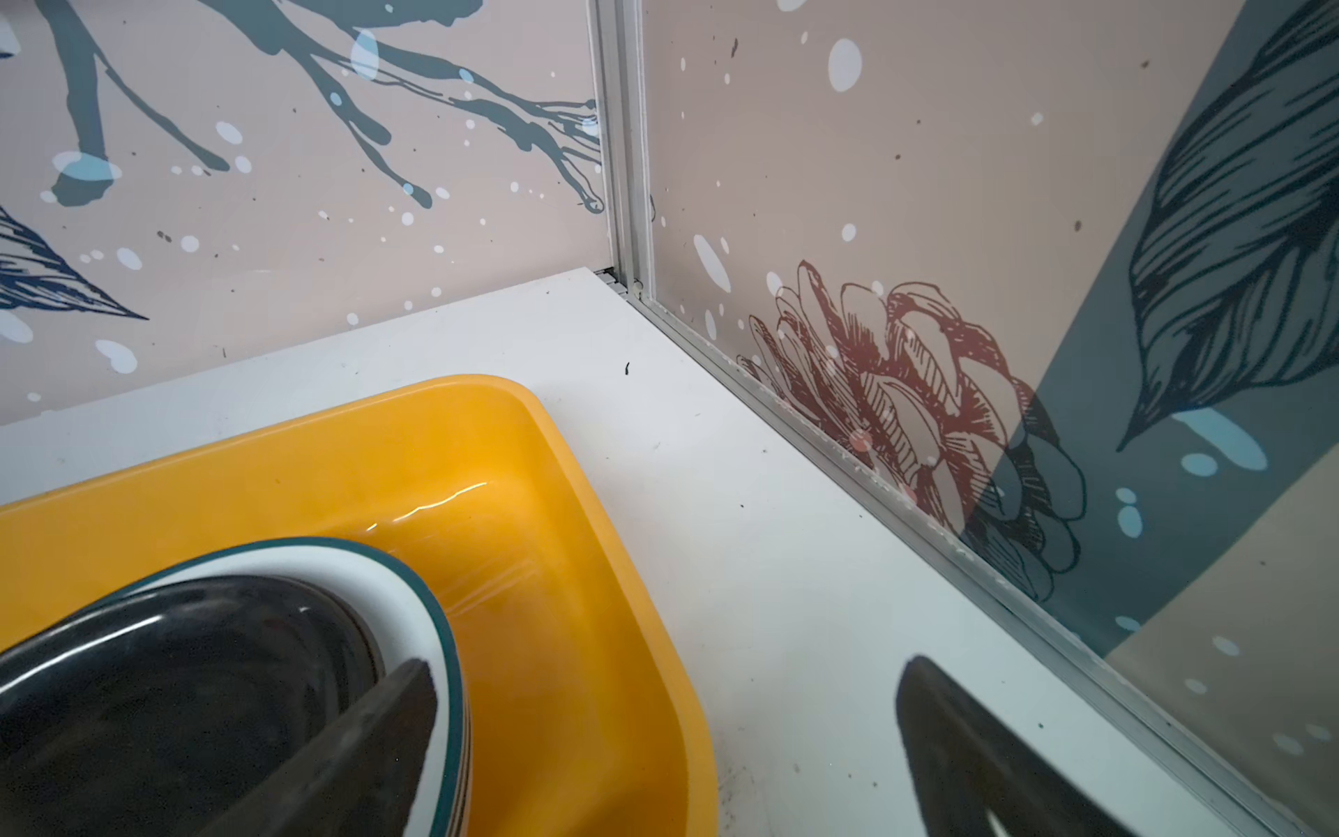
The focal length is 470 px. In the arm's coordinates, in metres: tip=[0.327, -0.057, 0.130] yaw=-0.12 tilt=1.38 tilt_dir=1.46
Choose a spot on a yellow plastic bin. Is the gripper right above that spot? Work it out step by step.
Yellow plastic bin: at (434, 472)
Where the gripper would land: (676, 771)
Offset right in the picture ≈ -0.139 m
Offset up in the picture ≈ 0.147 m
Picture right, in the arm's axes = (cos(yaw), sin(yaw)) = (cos(-0.12), sin(-0.12)) = (0.993, -0.120)
Picture up, in the arm's axes = (-sin(yaw), cos(yaw)) = (0.120, 0.993)
Move = offset right * picture right + offset up * picture up = -0.139 * (0.993, -0.120) + 0.147 * (0.120, 0.993) = (-0.120, 0.163) m
New position = tip + move = (0.327, -0.057) + (-0.120, 0.163) = (0.207, 0.106) m
Length of the move = sqrt((-0.120)^2 + 0.163^2) = 0.202 m
Lined up (within 0.02 m)? 0.202 >= 0.02, so no
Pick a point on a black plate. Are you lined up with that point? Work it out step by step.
Black plate: at (160, 702)
Where the gripper would land: (676, 771)
Offset right in the picture ≈ -0.173 m
Offset up in the picture ≈ 0.022 m
Picture right, in the arm's axes = (cos(yaw), sin(yaw)) = (cos(-0.12), sin(-0.12)) = (0.993, -0.120)
Picture up, in the arm's axes = (-sin(yaw), cos(yaw)) = (0.120, 0.993)
Move = offset right * picture right + offset up * picture up = -0.173 * (0.993, -0.120) + 0.022 * (0.120, 0.993) = (-0.169, 0.043) m
New position = tip + move = (0.327, -0.057) + (-0.169, 0.043) = (0.158, -0.014) m
Length of the move = sqrt((-0.169)^2 + 0.043^2) = 0.174 m
Lined up (within 0.02 m)? 0.174 >= 0.02, so no
